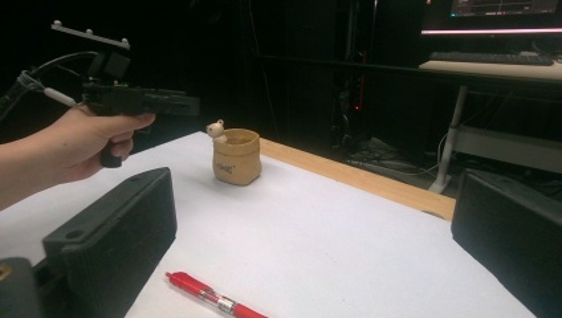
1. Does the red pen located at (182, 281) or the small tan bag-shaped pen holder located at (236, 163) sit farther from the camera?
The small tan bag-shaped pen holder.
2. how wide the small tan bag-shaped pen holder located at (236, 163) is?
7.5cm.
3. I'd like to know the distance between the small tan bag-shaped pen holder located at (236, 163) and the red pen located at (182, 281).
21.1cm.
